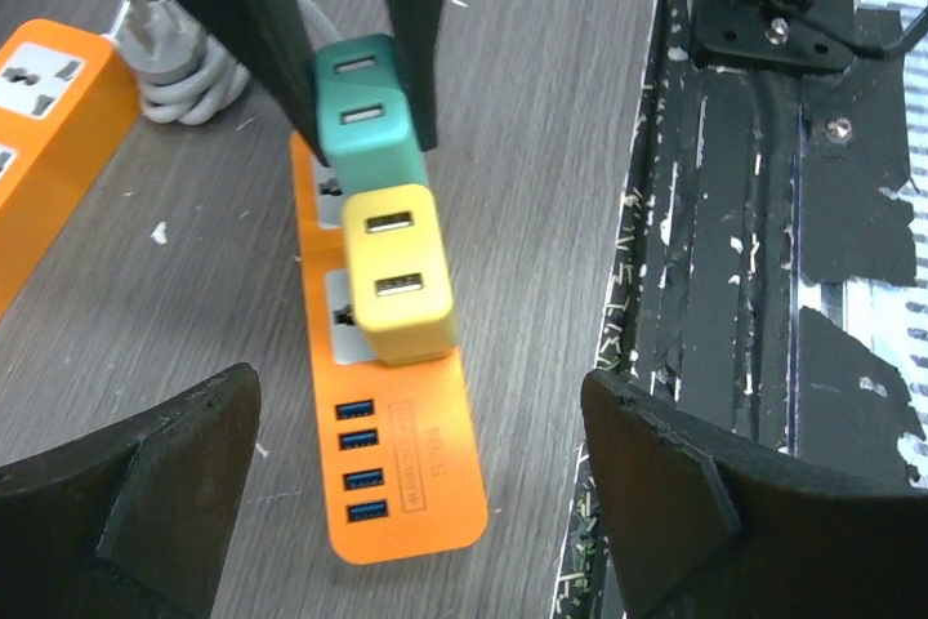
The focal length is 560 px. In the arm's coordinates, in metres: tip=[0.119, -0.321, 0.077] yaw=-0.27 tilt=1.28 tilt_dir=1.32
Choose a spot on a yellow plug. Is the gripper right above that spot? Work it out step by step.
Yellow plug: pixel (396, 263)
Where the gripper would land: (425, 404)
Error right in the image ≈ -0.004 m
Error up in the image ≈ 0.027 m
Image right, in the arm's axes = (cos(yaw), sin(yaw)) = (cos(-0.27), sin(-0.27)) = (0.964, -0.267)
Image up, in the arm's axes = (-sin(yaw), cos(yaw)) = (0.267, 0.964)
Move = error right × image right + error up × image up = -0.004 × (0.964, -0.267) + 0.027 × (0.267, 0.964) = (0.003, 0.027) m
New position = tip + move = (0.119, -0.321) + (0.003, 0.027) = (0.122, -0.294) m
Distance to move = √(0.003² + 0.027²) = 0.027 m
Lined up (within 0.02 m)? 0.027 ≥ 0.02, so no
